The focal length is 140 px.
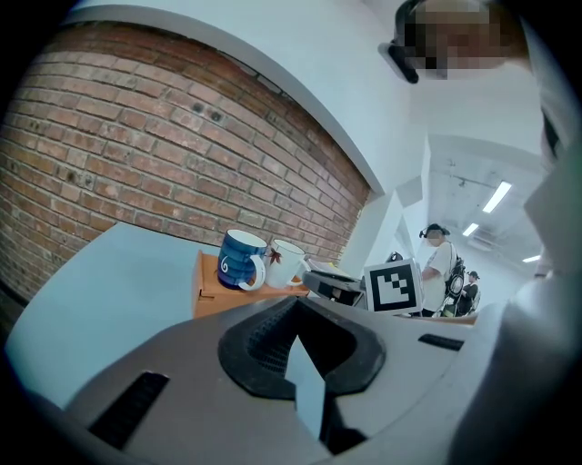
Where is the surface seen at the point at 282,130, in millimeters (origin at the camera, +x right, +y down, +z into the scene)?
(-42, -411, 483)

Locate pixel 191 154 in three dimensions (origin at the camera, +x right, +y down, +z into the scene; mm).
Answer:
(-324, -246, 347)

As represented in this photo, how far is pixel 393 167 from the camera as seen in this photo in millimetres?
829

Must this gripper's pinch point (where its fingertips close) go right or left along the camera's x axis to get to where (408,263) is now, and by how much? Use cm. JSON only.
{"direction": "right", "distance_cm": 13.2}

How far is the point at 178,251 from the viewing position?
336 millimetres

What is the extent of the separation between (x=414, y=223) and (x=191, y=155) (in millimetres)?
2680

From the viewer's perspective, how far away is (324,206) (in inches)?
29.46

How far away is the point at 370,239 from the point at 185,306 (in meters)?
1.04

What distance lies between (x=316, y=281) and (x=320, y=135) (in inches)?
26.31

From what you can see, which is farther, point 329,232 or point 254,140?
point 329,232

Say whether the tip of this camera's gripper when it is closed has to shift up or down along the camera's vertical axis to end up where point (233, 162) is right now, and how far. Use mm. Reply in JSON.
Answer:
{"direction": "up", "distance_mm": 297}

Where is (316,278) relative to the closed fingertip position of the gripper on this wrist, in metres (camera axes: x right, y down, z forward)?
(0.032, 0.029, 0.119)

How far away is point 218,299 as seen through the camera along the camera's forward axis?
0.18 metres

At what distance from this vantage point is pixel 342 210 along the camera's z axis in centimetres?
85.2

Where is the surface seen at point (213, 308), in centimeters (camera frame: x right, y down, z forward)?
(-12.3, 12.0, 17.9)

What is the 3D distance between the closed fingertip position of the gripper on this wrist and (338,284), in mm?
110

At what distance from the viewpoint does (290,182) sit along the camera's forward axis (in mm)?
584

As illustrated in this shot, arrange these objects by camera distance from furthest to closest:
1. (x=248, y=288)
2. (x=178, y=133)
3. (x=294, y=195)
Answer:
(x=294, y=195) > (x=178, y=133) > (x=248, y=288)

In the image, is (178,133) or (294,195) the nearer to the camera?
(178,133)

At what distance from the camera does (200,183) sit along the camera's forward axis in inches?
15.53

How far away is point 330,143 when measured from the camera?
0.63 meters

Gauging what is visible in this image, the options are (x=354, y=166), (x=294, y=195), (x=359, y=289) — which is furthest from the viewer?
(x=354, y=166)

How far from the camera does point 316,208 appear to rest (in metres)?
0.72

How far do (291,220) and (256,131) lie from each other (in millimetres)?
406

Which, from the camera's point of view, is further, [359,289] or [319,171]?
[319,171]

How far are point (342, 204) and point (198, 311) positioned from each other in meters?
0.86

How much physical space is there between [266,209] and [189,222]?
299 millimetres
